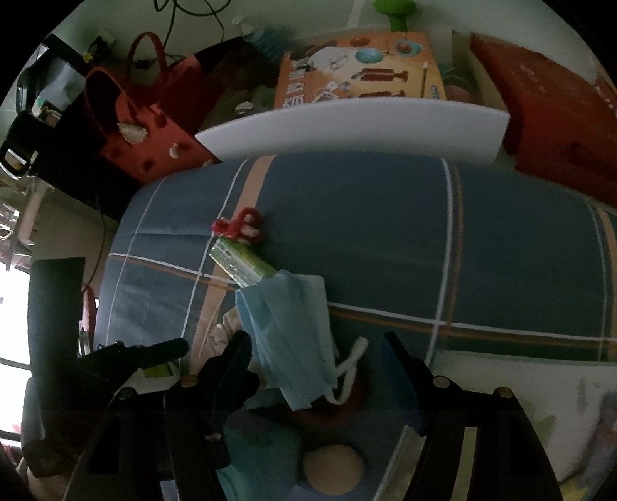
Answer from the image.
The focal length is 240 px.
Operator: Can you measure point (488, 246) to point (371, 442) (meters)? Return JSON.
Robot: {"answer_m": 0.182}
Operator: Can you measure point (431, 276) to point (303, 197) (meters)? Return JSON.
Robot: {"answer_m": 0.138}
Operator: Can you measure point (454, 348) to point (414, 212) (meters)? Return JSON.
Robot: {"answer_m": 0.115}
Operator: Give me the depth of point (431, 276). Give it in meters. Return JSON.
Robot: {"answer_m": 0.166}
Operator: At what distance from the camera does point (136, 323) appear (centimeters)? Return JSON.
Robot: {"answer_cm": 26.2}
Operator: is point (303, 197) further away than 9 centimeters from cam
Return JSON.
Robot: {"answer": true}
